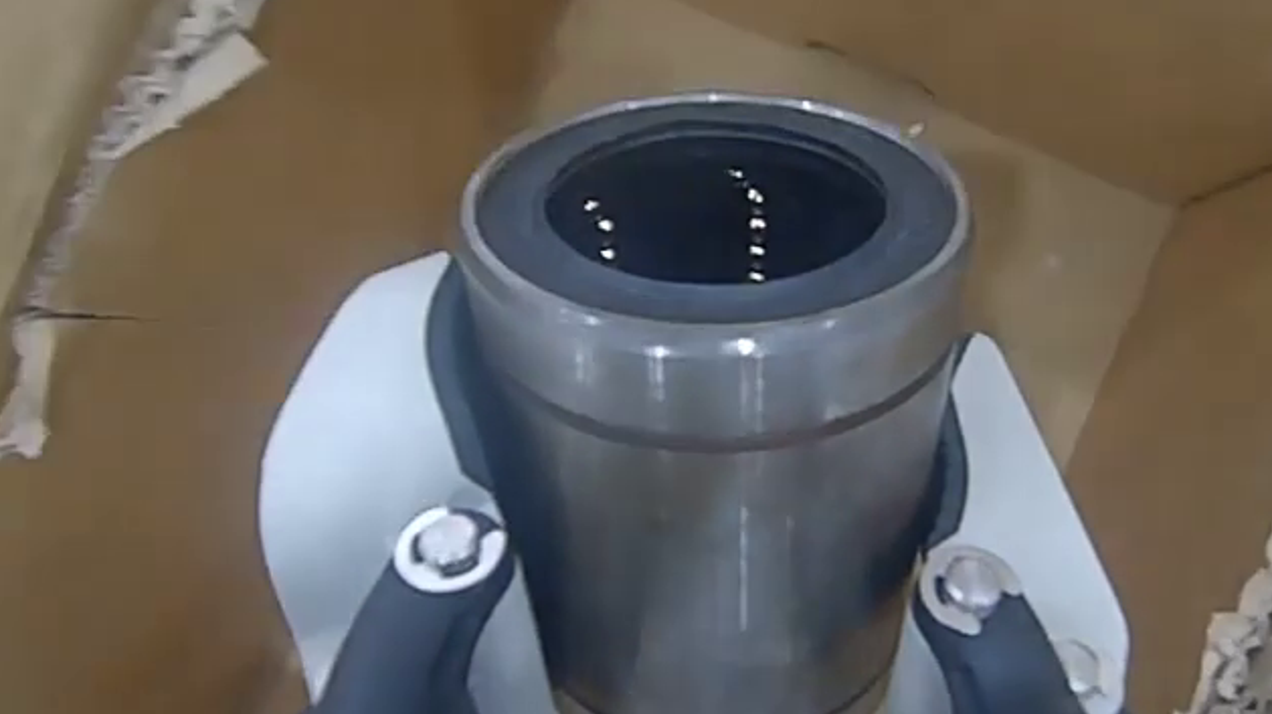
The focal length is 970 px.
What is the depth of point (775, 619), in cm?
10.1
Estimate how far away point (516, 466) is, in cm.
9.7
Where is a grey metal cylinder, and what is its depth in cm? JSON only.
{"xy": [712, 492], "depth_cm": 9.1}
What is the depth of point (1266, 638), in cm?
14.7
